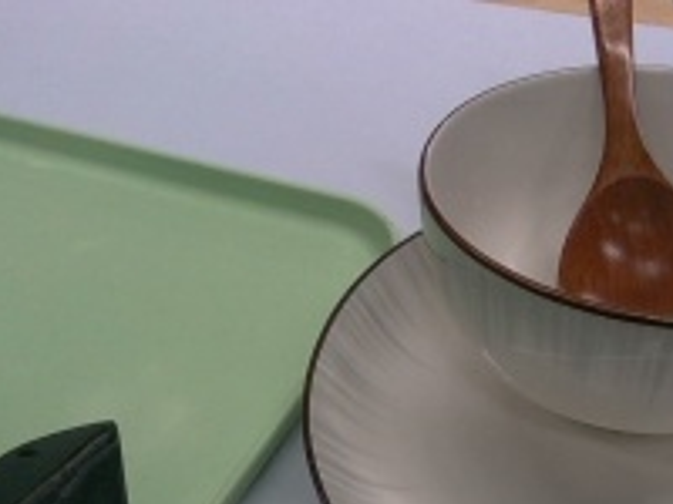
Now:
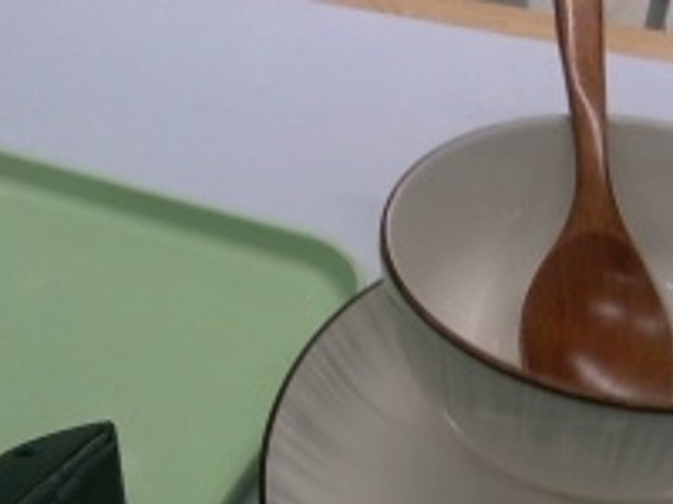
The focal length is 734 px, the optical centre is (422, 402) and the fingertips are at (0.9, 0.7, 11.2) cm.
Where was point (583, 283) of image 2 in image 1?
[622, 221]
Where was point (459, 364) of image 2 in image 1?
[498, 291]
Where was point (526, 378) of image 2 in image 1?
[565, 299]
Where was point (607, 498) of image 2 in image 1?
[643, 429]
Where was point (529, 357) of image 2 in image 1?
[568, 289]
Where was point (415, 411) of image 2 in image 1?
[452, 355]
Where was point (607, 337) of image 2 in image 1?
[643, 275]
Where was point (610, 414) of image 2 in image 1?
[647, 334]
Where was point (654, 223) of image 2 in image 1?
out of view
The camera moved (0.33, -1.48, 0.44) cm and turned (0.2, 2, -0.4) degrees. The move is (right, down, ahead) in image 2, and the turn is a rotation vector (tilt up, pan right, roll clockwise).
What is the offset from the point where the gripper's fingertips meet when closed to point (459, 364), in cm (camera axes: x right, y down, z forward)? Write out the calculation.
In image 1: (498, 291)
Lens distortion: small
Without the rotation = (498, 291) rotated by (-0.2, -2, 0.4) degrees = (473, 294)
Parallax in y = 294 - 364 = -70 px
Pixels from centre = 294 - 402 = -108 px
Depth = (focal length · move down - pixels from centre · move ahead) / parallax = (734 · (-1.48) - (-108) · 0.44) / (-70) = (-1086.32 - (-47.52)) / (-70) = -1038.8 / (-70) = 14.8 cm
Right of the camera = (x - centre x) · depth / focal length = (459 - 422) · 14.8 / 734 = 0.7 cm
Down from the camera = (y - centre y) · depth / focal length = (364 - 402) · 14.8 / 734 = -0.8 cm
From the fingertips = (right, down, depth) - fingertips = (0.7, -0.8, 14.8) - (0.9, 0.7, 11.2) = (-0.2, -1.5, 3.6) cm
Between the fingers? no
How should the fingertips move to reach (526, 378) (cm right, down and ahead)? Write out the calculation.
In image 1: (565, 299)
Lens distortion: small
Without the rotation = (565, 299) rotated by (-0.2, -2, 0.4) degrees = (539, 303)
Parallax in y = 303 - 378 = -75 px
Pixels from centre = 303 - 402 = -99 px
Depth = (focal length · move down - pixels from centre · move ahead) / parallax = (734 · (-1.48) - (-99) · 0.44) / (-75) = (-1086.32 - (-43.56)) / (-75) = -1042.76 / (-75) = 13.9 cm
Right of the camera = (x - centre x) · depth / focal length = (526 - 422) · 13.9 / 734 = 2.0 cm
Down from the camera = (y - centre y) · depth / focal length = (378 - 402) · 13.9 / 734 = -0.5 cm
From the fingertips = (right, down, depth) - fingertips = (2.0, -0.5, 13.9) - (0.9, 0.7, 11.2) = (1.1, -1.2, 2.7) cm
Between the fingers? no
